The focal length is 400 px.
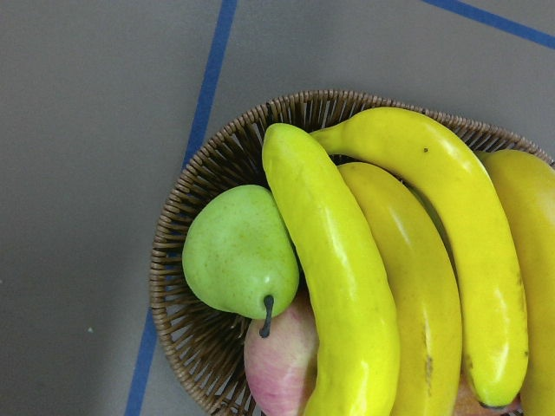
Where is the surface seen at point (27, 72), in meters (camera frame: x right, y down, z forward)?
(-0.162, -0.087, 0.257)

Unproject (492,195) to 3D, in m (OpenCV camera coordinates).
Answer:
(0.106, -0.006, 0.197)

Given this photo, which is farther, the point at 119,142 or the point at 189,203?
the point at 119,142

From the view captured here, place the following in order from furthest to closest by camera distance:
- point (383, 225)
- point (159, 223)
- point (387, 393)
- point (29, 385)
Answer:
point (29, 385), point (159, 223), point (383, 225), point (387, 393)

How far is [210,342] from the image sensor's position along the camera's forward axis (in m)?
0.260

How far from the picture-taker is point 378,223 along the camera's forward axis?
20.1cm

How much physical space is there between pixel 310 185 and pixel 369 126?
0.056 m

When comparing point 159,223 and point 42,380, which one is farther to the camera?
point 42,380

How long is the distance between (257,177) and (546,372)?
0.191 metres

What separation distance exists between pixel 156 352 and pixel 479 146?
0.872 ft

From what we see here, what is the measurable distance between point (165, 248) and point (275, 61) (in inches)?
6.01

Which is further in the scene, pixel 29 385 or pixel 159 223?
pixel 29 385

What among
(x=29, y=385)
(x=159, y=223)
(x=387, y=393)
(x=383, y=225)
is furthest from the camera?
(x=29, y=385)

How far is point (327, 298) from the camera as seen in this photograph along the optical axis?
0.614 ft

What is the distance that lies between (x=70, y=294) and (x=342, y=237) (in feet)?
0.624

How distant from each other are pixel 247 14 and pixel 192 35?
1.63 inches

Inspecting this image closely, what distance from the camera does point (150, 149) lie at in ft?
0.894

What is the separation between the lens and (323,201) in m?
0.200

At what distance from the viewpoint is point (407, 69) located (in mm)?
305

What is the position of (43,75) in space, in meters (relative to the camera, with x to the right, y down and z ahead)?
(-0.152, -0.085, 0.259)

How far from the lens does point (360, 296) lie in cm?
18.1

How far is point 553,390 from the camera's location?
7.09 inches

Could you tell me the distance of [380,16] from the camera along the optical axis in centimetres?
30.0
